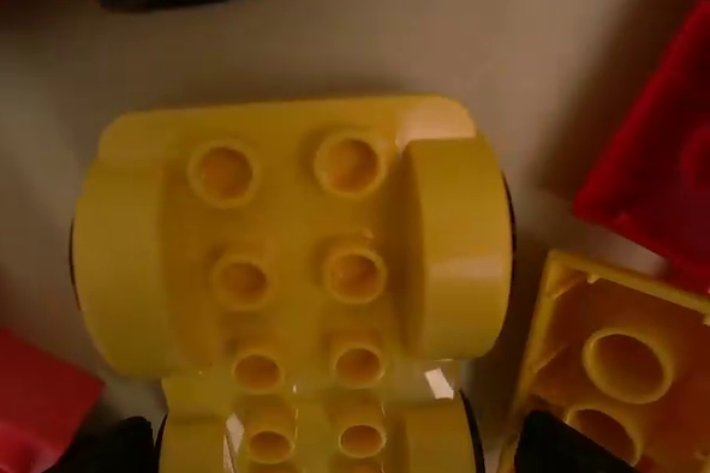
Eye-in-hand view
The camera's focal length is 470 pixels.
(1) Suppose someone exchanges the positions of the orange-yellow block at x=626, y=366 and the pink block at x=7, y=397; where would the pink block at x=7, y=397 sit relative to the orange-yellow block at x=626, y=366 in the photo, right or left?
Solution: right
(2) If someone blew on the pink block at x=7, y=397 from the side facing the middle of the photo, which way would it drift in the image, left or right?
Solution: left
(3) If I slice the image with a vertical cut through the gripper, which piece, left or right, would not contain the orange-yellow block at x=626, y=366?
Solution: left
